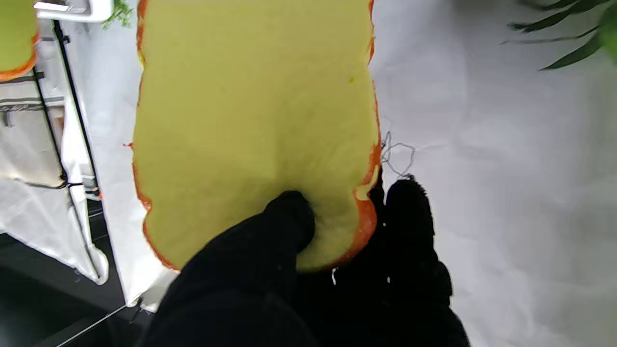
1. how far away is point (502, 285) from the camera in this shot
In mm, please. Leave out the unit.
532
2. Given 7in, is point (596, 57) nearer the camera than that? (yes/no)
No
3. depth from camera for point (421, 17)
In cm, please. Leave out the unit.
58.5
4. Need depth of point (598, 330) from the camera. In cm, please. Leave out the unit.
48.2
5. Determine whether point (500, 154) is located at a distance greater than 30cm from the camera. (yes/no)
Yes
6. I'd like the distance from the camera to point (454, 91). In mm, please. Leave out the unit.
554
